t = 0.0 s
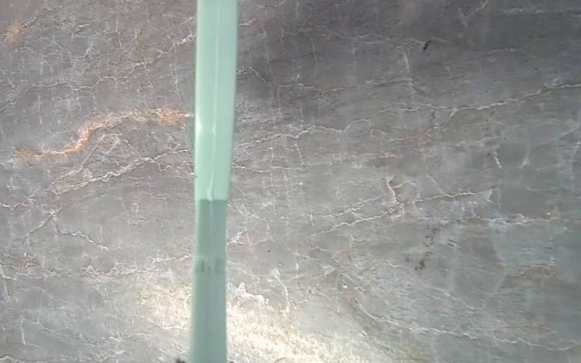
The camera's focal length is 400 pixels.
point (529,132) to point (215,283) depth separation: 140 millimetres.
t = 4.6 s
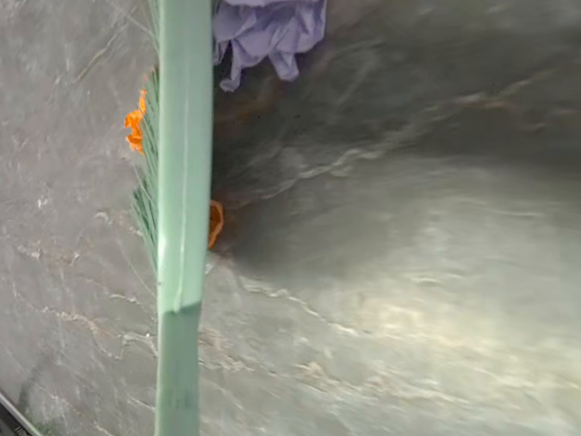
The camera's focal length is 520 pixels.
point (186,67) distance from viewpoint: 100 millimetres.
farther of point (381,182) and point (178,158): Point (381,182).
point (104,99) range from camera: 233 millimetres.
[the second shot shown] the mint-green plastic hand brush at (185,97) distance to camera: 99 millimetres.
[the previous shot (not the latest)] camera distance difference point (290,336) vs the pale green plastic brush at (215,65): 171 millimetres.
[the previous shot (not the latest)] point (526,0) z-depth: 232 millimetres.
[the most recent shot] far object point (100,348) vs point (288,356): Point (100,348).
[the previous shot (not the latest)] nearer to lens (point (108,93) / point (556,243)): Point (556,243).
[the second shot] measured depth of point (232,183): 196 millimetres.
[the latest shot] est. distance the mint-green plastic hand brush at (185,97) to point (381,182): 78 millimetres.
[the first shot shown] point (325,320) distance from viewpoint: 263 millimetres.
